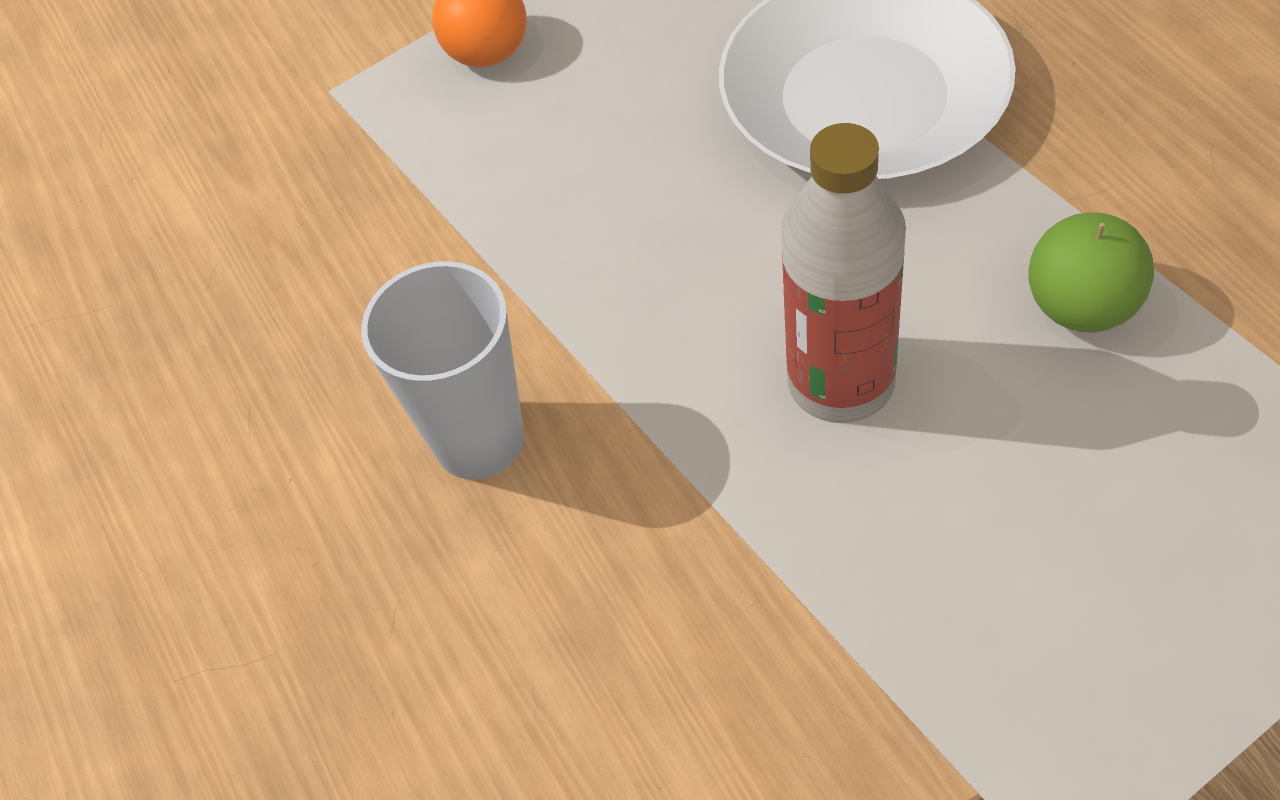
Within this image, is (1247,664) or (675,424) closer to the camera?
(1247,664)

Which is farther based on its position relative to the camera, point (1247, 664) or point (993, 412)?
point (993, 412)

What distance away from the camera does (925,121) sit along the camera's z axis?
0.890 m

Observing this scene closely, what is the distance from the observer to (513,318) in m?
0.848

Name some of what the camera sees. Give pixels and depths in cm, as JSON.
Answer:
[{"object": "cup", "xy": [443, 338], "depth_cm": 77.0}]

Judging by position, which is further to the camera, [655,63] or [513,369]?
[655,63]

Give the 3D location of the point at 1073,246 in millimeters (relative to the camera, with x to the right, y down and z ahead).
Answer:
(223, -79, 762)

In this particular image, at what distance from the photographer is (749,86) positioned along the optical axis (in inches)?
35.70

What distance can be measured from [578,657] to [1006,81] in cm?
42.6

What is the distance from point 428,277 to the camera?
73.5 cm

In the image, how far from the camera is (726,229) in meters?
0.866

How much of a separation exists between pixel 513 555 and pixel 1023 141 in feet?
1.289

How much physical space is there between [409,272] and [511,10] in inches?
10.59

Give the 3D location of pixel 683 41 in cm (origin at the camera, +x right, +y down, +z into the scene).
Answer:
(2.8, -23.2, 95.5)

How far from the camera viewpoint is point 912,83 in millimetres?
908

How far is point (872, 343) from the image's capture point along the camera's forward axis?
0.729 metres

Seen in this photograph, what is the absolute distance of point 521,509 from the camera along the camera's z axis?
0.778 m

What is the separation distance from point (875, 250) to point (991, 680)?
0.211 m
